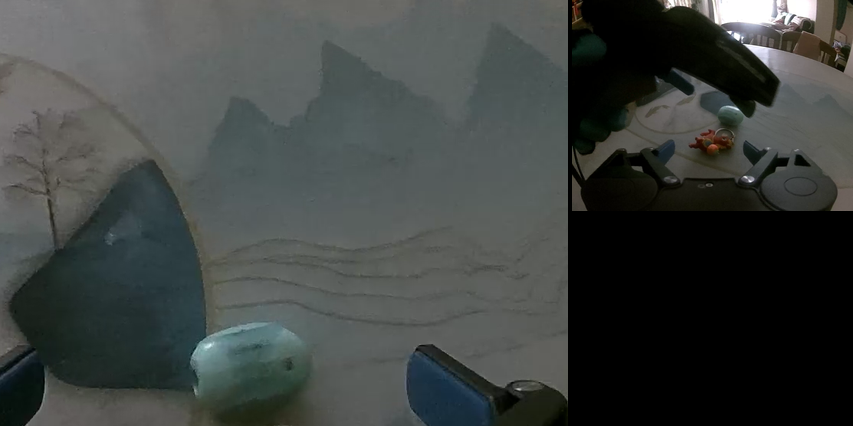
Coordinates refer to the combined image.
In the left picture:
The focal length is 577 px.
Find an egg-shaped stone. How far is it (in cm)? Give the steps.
Pixel: (250, 369)
Endpoints: (194, 375), (309, 357)
Size in pixels = sqrt((309 - 194)**2 + (375 - 357)**2) = 116 px
Physical size ~ 3.8 cm
Depth = focal length * physical size / size in pixels = 577 * 3.8 / 116 = 18.9 cm
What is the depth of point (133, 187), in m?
0.22
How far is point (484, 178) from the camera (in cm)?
26.2
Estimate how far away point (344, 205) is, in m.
0.24
